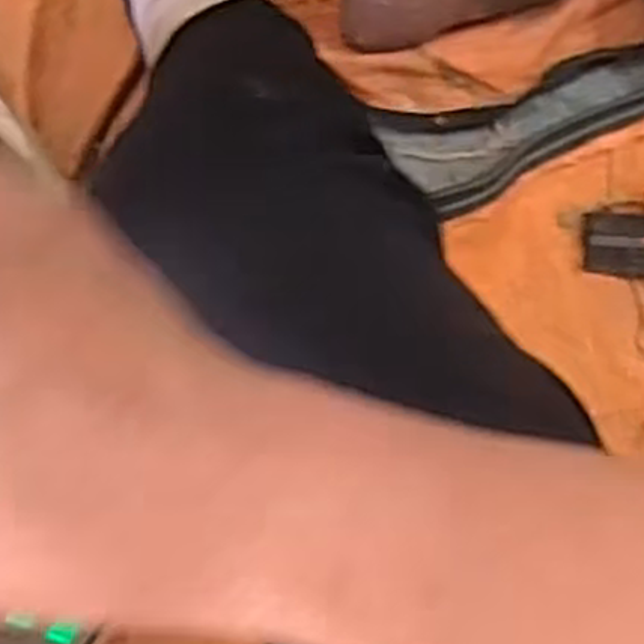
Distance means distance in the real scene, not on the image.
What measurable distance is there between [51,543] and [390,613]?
0.063m

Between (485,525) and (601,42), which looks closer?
(485,525)

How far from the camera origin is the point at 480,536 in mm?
221

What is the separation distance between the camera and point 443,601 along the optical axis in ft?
0.711

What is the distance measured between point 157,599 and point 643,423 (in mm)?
573

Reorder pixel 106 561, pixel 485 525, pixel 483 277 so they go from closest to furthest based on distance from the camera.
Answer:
pixel 106 561 < pixel 485 525 < pixel 483 277

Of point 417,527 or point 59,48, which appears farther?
point 59,48

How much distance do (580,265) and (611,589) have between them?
20.34 inches

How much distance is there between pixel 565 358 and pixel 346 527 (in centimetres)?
54.1

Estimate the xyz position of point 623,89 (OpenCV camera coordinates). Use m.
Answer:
(0.194, -0.150, 0.734)

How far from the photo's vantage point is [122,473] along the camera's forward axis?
193 millimetres

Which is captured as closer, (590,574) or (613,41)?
(590,574)

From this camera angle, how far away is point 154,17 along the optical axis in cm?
61.9

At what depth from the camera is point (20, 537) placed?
190 mm

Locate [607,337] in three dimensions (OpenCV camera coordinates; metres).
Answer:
(0.181, 0.010, 0.729)

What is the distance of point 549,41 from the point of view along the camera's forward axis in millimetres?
730

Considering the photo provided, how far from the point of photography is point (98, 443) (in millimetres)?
191

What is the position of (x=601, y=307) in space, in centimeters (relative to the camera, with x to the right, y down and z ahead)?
(17.7, -0.9, 73.0)

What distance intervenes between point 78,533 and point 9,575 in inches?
0.53

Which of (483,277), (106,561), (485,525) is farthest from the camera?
(483,277)

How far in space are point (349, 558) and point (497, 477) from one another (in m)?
0.036

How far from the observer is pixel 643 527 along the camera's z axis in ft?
0.769

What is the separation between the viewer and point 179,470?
0.197 meters
